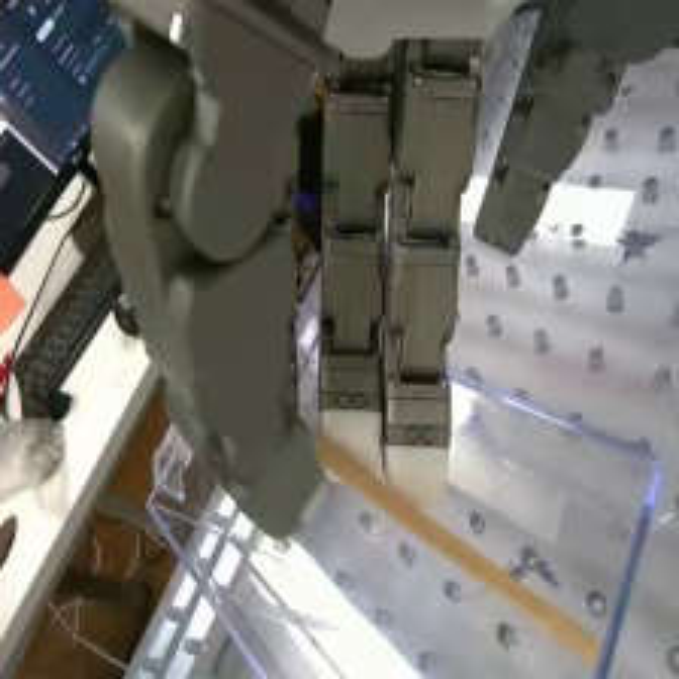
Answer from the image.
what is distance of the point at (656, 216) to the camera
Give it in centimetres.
approx. 19.1 centimetres
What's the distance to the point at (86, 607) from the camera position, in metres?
approx. 1.506 metres
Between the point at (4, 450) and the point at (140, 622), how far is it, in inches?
approx. 44.0 inches
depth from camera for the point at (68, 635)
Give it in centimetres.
approx. 144.4 centimetres
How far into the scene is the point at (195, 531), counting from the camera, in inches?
approx. 9.1 inches
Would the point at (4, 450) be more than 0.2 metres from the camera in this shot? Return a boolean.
true
